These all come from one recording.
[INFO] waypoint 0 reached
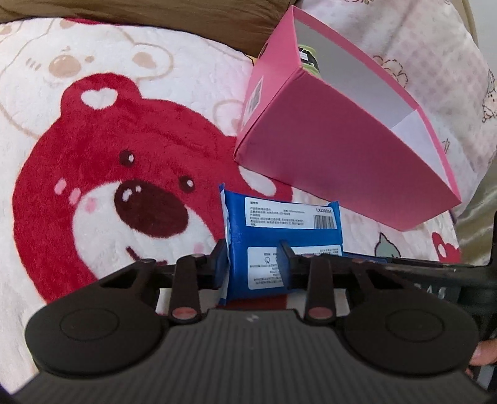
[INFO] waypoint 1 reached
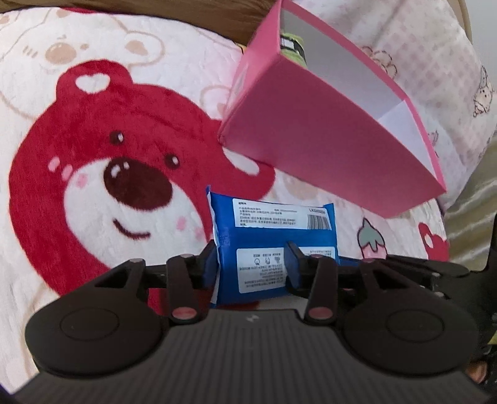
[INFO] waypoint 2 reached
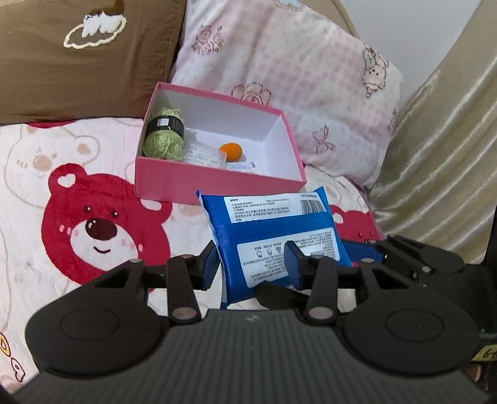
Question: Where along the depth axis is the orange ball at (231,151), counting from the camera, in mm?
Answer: The depth is 477mm.

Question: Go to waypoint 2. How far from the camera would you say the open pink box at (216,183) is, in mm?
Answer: That's 363mm.

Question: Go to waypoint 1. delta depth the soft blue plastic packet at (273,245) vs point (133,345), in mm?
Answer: Estimated 109mm.

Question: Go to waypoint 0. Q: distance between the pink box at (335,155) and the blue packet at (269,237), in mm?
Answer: 88mm or so.

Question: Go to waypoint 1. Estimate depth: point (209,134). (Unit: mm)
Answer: 211mm.

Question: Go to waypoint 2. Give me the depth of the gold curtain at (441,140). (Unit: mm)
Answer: 653mm from the camera.

